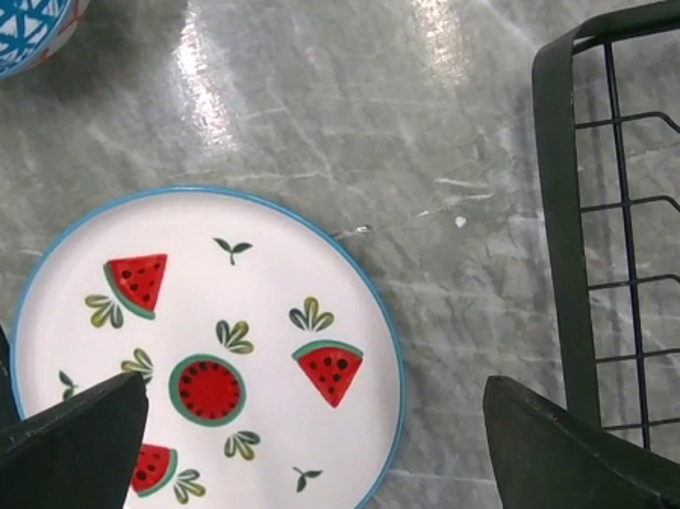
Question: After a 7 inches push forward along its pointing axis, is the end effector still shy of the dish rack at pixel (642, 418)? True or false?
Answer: False

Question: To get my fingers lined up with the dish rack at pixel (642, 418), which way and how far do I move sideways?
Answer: 16.6 centimetres to the right

